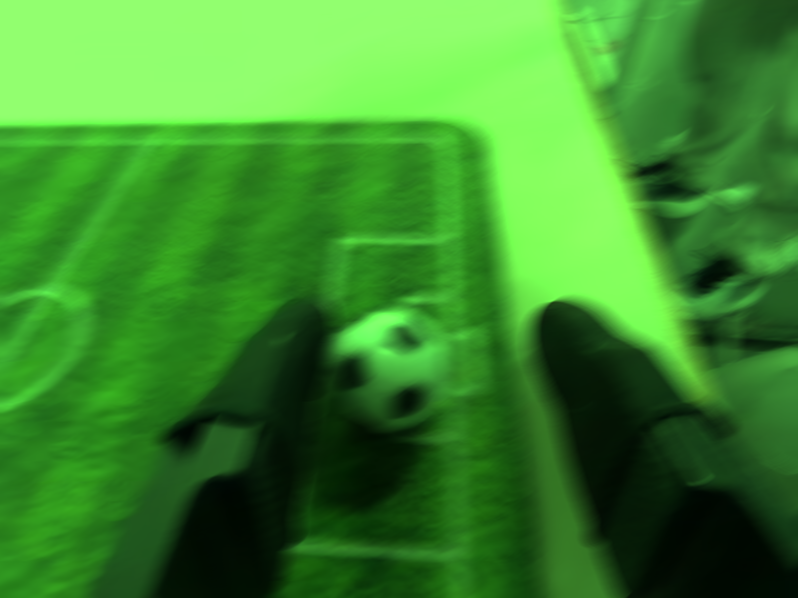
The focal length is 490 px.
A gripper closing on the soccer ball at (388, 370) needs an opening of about 2.1 cm.
